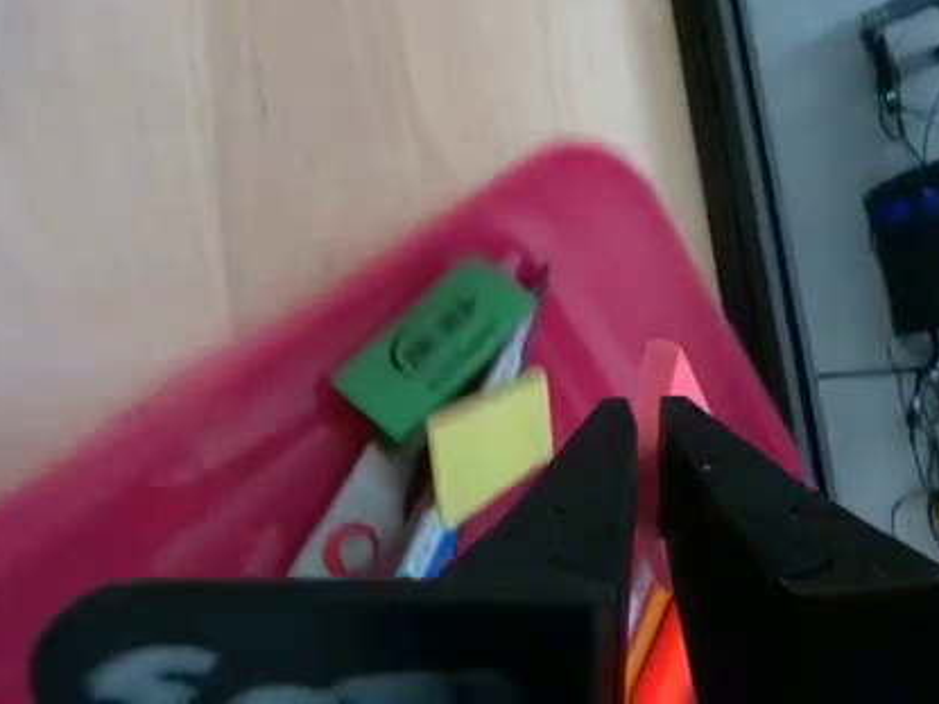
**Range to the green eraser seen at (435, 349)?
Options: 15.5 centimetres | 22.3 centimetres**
15.5 centimetres

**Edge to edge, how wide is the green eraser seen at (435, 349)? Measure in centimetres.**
2.1 centimetres.

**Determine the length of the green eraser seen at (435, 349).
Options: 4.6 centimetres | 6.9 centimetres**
4.6 centimetres

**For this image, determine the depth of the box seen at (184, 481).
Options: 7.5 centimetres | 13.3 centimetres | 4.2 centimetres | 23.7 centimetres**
13.3 centimetres

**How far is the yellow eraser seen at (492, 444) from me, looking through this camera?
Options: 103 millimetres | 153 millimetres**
153 millimetres

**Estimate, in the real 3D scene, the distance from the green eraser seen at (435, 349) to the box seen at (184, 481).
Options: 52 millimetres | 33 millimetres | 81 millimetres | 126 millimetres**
52 millimetres

